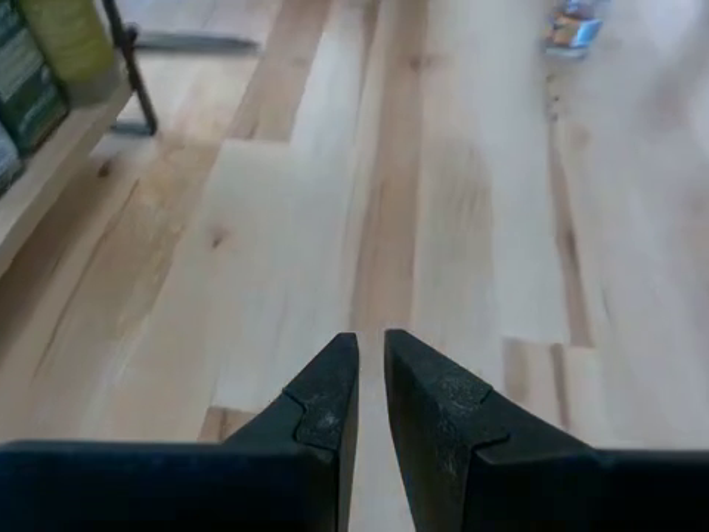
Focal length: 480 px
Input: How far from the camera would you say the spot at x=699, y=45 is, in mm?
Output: Around 393 millimeters.
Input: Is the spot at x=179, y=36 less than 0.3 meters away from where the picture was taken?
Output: Nope.
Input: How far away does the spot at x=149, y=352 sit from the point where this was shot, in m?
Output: Around 0.225 meters.
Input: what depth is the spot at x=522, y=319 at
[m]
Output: Around 0.243 meters.
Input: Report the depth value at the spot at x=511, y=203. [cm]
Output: Around 28.9 centimeters.
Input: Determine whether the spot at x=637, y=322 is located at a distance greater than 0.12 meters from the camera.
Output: Yep.
